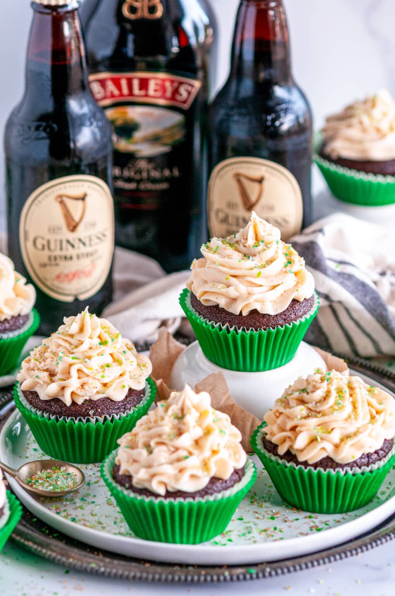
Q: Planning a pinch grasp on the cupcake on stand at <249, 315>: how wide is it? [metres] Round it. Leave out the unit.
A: 0.07
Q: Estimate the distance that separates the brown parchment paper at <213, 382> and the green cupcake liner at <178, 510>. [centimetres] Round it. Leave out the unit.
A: 10
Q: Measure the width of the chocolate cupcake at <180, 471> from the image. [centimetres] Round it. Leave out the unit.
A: 7
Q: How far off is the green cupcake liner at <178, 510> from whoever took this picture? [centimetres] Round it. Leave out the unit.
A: 56
